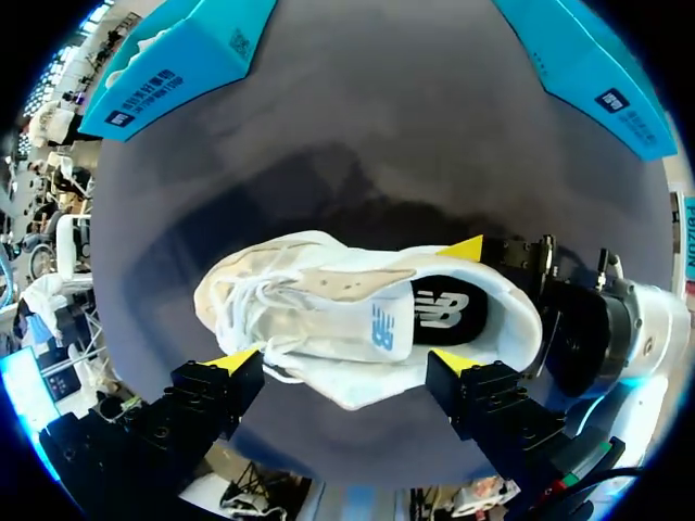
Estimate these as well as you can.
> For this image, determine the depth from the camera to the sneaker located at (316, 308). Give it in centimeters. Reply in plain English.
The distance between the lens and the sneaker located at (316, 308) is 14 centimeters.
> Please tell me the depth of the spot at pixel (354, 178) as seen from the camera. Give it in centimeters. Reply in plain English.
The spot at pixel (354, 178) sits 21 centimeters from the camera.
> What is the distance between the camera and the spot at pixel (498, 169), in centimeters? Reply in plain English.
The camera sees the spot at pixel (498, 169) at a depth of 18 centimeters.
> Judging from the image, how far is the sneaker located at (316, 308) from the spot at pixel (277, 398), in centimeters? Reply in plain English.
The sneaker located at (316, 308) and the spot at pixel (277, 398) are 20 centimeters apart.
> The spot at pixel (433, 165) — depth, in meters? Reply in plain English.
The camera is separated from the spot at pixel (433, 165) by 0.19 meters.
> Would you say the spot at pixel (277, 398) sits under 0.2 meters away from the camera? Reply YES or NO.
NO.
